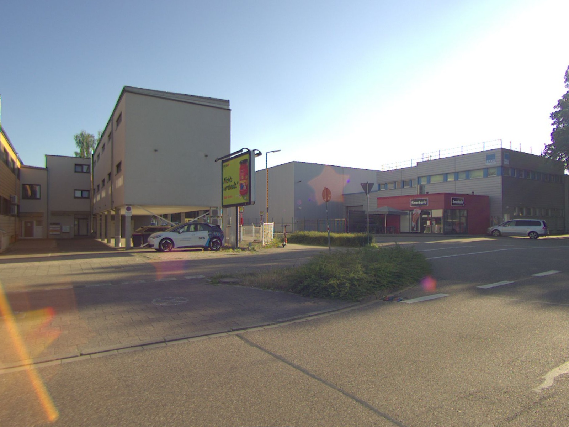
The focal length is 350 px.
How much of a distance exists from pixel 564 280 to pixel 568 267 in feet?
8.87

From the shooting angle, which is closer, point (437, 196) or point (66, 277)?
point (66, 277)

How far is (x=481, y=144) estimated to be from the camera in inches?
1547

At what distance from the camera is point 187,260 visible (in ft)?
38.3

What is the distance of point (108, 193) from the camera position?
2543cm

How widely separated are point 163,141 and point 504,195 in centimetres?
3472

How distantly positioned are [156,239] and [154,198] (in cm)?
500

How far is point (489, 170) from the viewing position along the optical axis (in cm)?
4045

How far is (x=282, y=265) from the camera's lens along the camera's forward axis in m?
10.9

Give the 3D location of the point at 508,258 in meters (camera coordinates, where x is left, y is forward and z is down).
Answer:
(-8.38, 13.59, 1.63)

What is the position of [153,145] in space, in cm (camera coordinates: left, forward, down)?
(842, 2215, -419)

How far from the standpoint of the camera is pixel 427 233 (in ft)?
110

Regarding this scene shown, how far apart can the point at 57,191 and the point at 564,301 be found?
46.3 meters

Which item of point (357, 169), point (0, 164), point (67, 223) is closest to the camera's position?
point (0, 164)

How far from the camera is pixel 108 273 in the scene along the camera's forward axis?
9.04m

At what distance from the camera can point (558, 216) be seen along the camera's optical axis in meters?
45.4

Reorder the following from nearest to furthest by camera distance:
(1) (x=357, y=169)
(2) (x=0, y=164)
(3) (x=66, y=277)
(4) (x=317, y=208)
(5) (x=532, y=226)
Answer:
(3) (x=66, y=277) < (2) (x=0, y=164) < (5) (x=532, y=226) < (4) (x=317, y=208) < (1) (x=357, y=169)

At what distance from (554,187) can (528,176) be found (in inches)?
259

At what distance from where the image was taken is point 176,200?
75.2 feet

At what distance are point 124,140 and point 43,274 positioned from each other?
14.4 metres

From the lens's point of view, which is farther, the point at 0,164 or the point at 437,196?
the point at 437,196

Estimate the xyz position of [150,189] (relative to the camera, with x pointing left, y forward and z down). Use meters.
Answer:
(8.63, 22.03, -1.48)

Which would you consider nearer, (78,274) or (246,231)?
(78,274)
